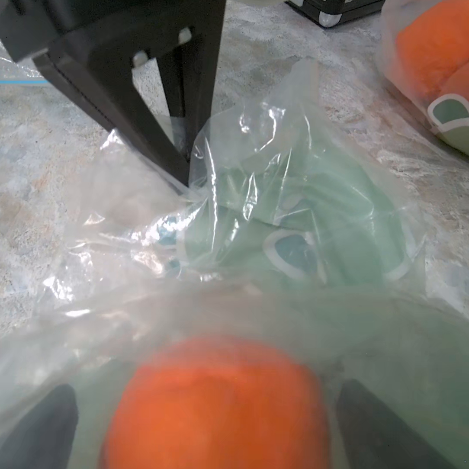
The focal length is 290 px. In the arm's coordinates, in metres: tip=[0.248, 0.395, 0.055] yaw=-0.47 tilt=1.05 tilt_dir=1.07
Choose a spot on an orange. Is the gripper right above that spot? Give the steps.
Orange: at (453, 31)
Going straight down, the gripper lands at: (197, 410)
Offset right in the image ≈ 0.184 m
Offset up in the image ≈ 0.225 m
Image right, in the arm's axes = (cos(yaw), sin(yaw)) = (cos(-0.47), sin(-0.47)) = (0.892, -0.453)
Image up, in the arm's axes = (-sin(yaw), cos(yaw)) = (0.453, 0.892)
Move = offset right · image right + offset up · image up = 0.184 · (0.892, -0.453) + 0.225 · (0.453, 0.892) = (0.266, 0.117) m
Target = tip + move = (0.248, 0.395) + (0.266, 0.117) = (0.514, 0.512) m
Distance to move = √(0.266² + 0.117²) = 0.291 m
Lined up (within 0.02 m)? 0.291 ≥ 0.02, so no
